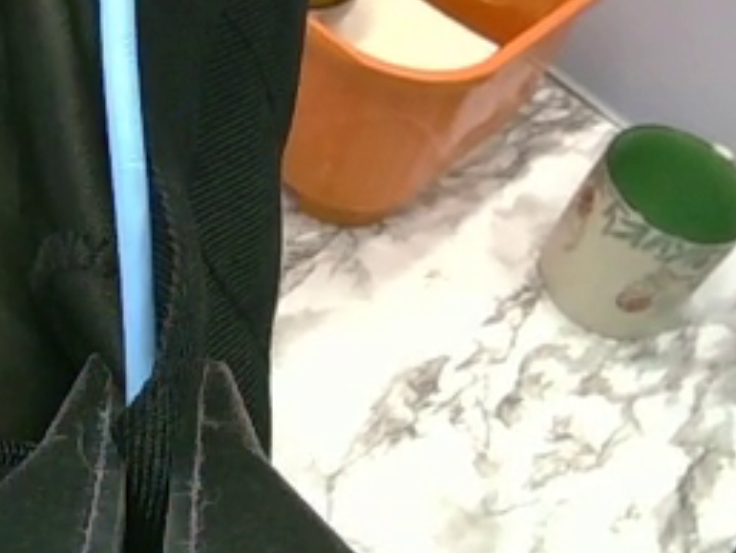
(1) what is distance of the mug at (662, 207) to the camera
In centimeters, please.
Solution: about 76.3 centimeters
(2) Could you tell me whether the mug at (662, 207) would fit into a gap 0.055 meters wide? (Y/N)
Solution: N
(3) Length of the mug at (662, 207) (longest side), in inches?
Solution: about 5.7 inches
